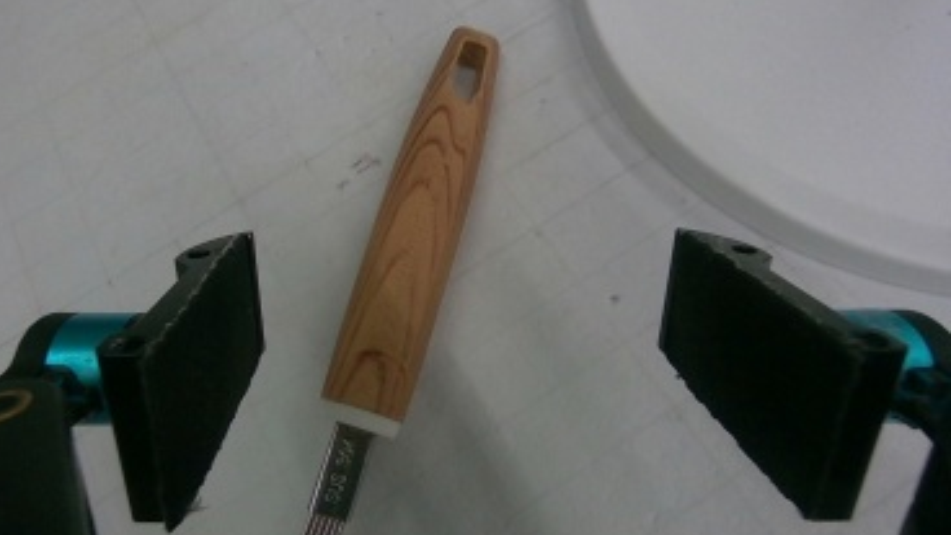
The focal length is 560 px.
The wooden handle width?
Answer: Approx. 2.1 centimeters
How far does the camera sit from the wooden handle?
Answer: Approx. 13.7 centimeters
